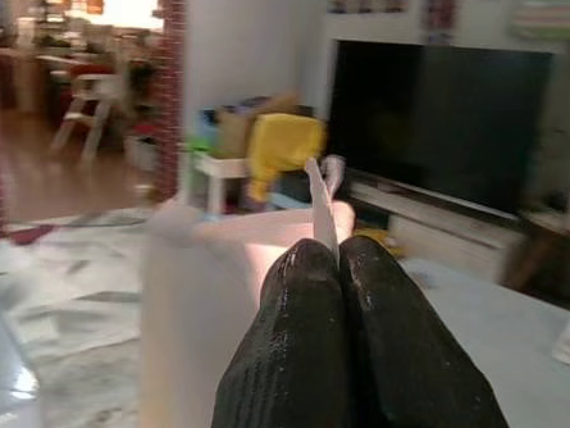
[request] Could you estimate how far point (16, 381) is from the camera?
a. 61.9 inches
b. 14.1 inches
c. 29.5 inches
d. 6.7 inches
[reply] b
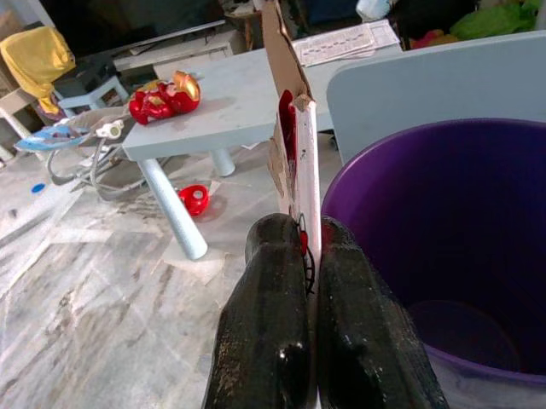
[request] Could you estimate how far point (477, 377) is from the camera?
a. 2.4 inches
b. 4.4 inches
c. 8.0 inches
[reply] c
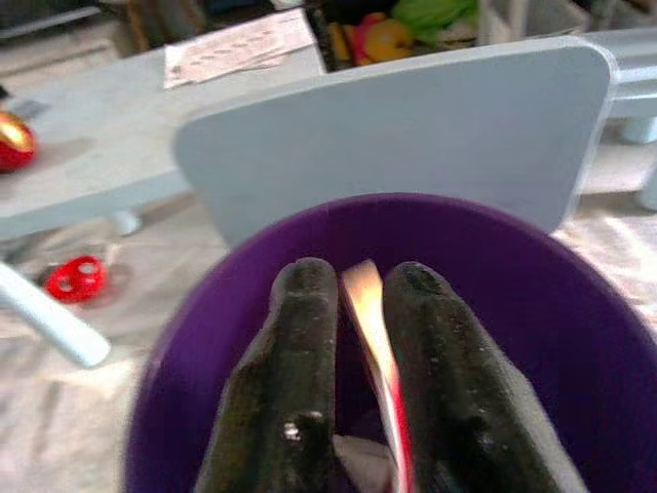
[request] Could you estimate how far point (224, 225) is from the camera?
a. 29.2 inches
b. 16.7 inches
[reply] b
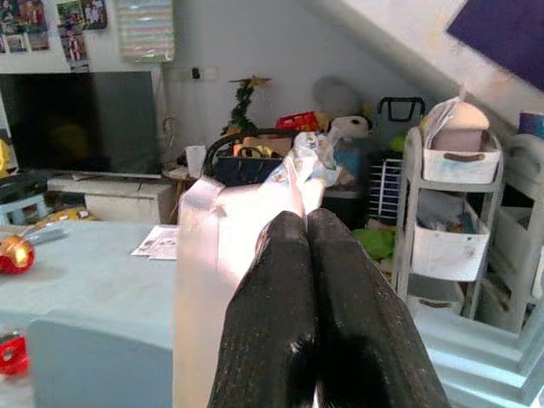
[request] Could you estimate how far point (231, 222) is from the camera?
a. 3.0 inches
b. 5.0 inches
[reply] b
